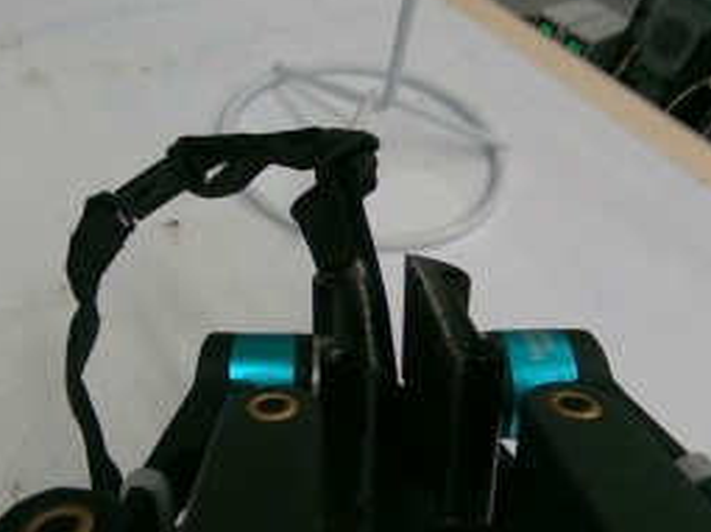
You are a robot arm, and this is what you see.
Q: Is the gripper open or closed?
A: The gripper is nearly closed, with only a narrow gap between its fingers.
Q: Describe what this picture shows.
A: A black gripper with teal metal parts is above a white surface, with a twisted black strap looping up to its left finger and a pale wire stand with a round base behind it.
Q: Can you tell if the surface at 511,143 is closer to the camera than the surface at 673,115?
A: Yes
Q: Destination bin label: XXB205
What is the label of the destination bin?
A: The destination bin label is XXB205.
Q: Camera-to-surface at 299,321 range (metres)?
A: 0.220
Q: Out of the surface at 23,165 and the black fabric strap at 193,176, which is closer in?
A: black fabric strap at 193,176
Q: Tell which is farther away: the surface at 151,123 or the surface at 578,118.
A: surface at 578,118
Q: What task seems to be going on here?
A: The robot seems to be handling a black strap near a wire stand, perhaps to hang it there, though the exact goal isn't clear.
